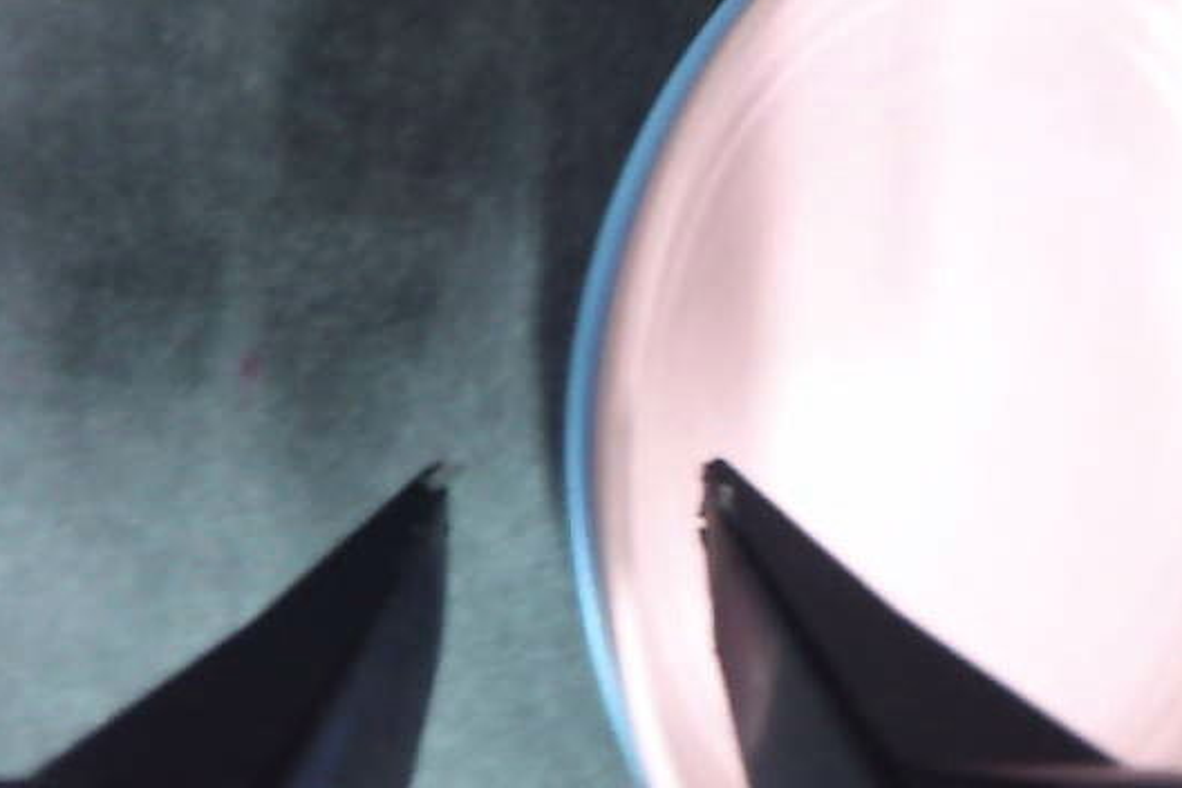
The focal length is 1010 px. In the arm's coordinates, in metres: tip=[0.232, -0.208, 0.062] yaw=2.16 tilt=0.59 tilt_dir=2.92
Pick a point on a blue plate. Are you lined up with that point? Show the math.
Blue plate: at (589, 321)
Going straight down, the gripper lands at: (476, 450)
Gap right in the picture: about 0.009 m
Gap up in the picture: about 0.021 m
Picture right, in the arm's axes = (cos(yaw), sin(yaw)) = (cos(2.16), sin(2.16)) = (-0.556, 0.831)
Picture up, in the arm's axes = (-sin(yaw), cos(yaw)) = (-0.831, -0.556)
Move = gap right * picture right + gap up * picture up = 0.009 * (-0.556, 0.831) + 0.021 * (-0.831, -0.556) = (-0.022, -0.004) m
New position = tip + move = (0.232, -0.208) + (-0.022, -0.004) = (0.210, -0.212) m
Distance to move = sqrt((-0.022)^2 + (-0.004)^2) = 0.022 m
Lined up (within 0.02 m)? 0.022 >= 0.02, so no
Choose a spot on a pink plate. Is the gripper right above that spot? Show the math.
Pink plate: at (965, 276)
Going straight down, the gripper lands at: (476, 450)
Gap right in the picture: about 0.091 m
Gap up in the picture: about 0.027 m
Picture right, in the arm's axes = (cos(yaw), sin(yaw)) = (cos(2.16), sin(2.16)) = (-0.556, 0.831)
Picture up, in the arm's axes = (-sin(yaw), cos(yaw)) = (-0.831, -0.556)
Move = gap right * picture right + gap up * picture up = 0.091 * (-0.556, 0.831) + 0.027 * (-0.831, -0.556) = (-0.073, 0.061) m
New position = tip + move = (0.232, -0.208) + (-0.073, 0.061) = (0.159, -0.147) m
Distance to move = sqrt((-0.073)^2 + 0.061^2) = 0.095 m
Lined up (within 0.02 m)? 0.095 >= 0.02, so no
